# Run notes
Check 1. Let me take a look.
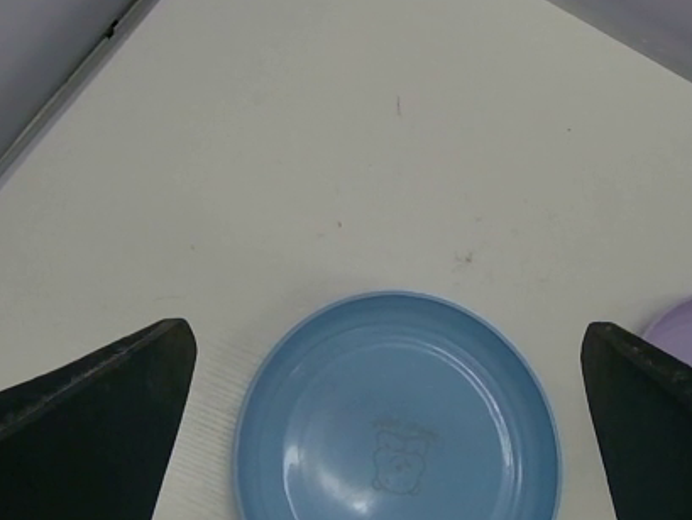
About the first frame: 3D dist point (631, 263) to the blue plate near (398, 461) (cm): 25
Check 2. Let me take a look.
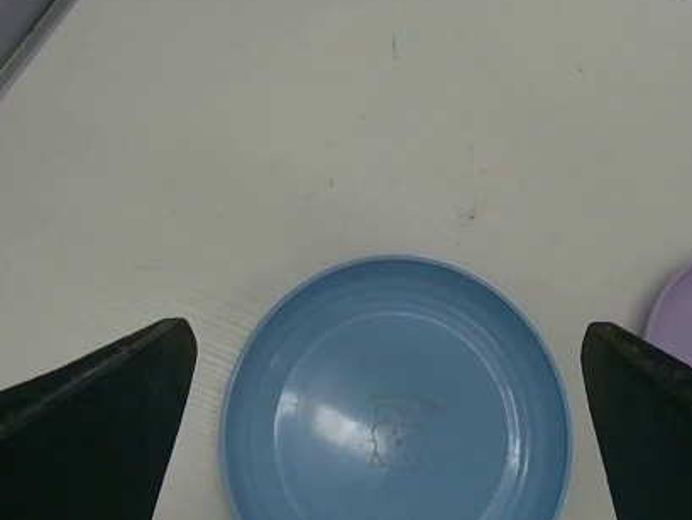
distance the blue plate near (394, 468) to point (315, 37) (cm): 29
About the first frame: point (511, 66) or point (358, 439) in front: point (358, 439)
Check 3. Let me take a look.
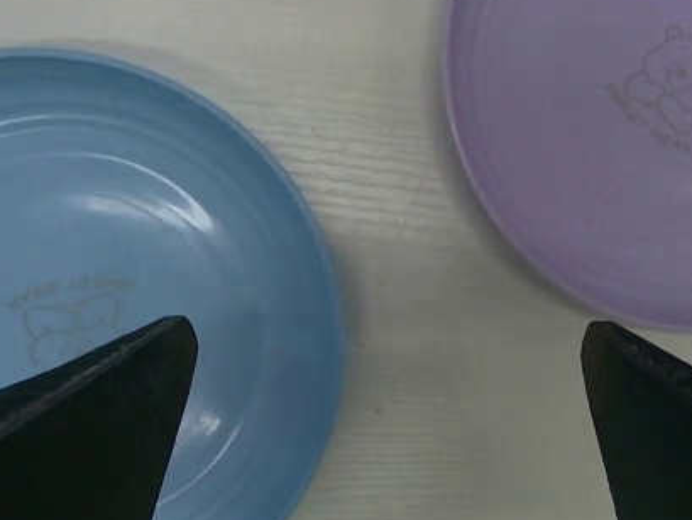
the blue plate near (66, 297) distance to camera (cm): 25
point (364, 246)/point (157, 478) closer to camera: point (157, 478)
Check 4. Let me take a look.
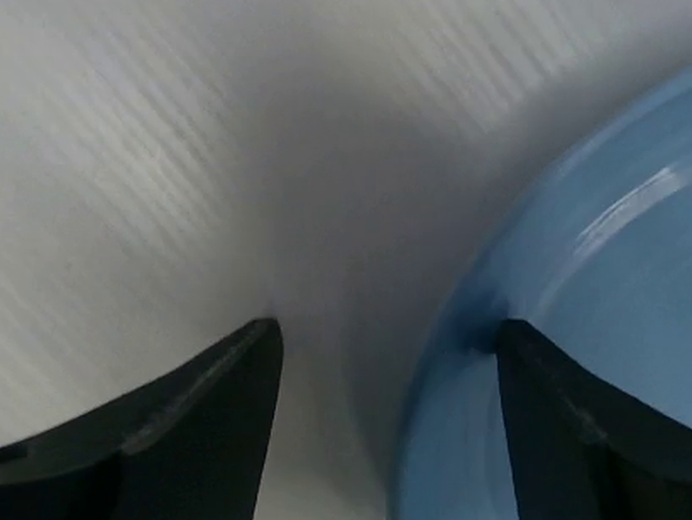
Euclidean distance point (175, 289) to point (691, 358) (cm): 12
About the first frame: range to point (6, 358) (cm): 39
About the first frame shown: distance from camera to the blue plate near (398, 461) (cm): 40
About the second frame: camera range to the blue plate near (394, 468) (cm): 37
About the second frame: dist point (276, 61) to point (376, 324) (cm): 19
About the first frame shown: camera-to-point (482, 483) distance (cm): 40
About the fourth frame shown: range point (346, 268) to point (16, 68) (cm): 8
